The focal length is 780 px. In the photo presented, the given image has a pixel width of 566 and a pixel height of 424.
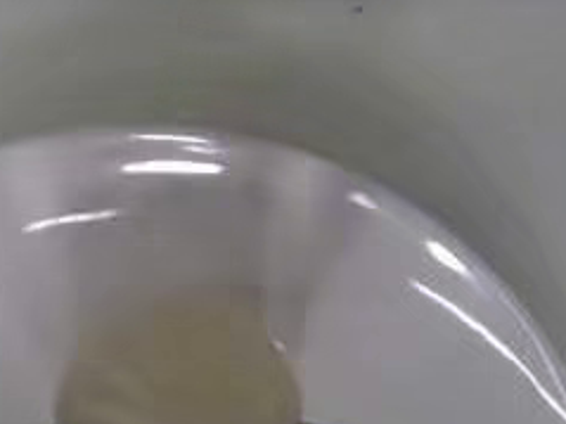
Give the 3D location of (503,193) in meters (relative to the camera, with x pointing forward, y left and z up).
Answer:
(0.305, -0.080, 0.006)

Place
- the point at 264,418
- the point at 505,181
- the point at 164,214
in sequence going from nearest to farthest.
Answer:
1. the point at 264,418
2. the point at 164,214
3. the point at 505,181

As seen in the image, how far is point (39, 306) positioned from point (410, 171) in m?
0.14

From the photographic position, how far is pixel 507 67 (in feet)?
1.03

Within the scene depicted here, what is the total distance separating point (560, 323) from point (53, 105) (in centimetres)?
20.0

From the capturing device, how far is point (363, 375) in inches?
10.70

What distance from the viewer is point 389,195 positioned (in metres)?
0.27

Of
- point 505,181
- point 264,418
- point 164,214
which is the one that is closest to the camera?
point 264,418

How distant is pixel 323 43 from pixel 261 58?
2.4cm

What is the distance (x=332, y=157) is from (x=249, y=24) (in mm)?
56

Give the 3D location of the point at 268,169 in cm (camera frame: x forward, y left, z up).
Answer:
(26.0, 0.5, 1.4)

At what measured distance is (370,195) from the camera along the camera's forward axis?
26.6 centimetres

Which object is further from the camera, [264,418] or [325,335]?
[325,335]

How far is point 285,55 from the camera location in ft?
0.95

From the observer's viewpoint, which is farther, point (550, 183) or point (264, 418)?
point (550, 183)

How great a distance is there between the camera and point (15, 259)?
239 mm

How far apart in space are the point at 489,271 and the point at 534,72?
0.09 meters

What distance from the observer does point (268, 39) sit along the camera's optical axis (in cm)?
28.8

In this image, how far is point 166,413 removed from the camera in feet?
0.72

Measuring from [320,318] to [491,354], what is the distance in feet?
0.19

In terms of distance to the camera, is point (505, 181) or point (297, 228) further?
point (505, 181)

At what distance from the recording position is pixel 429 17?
30.7 cm

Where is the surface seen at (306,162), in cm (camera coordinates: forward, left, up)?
(26.1, -0.7, 1.6)
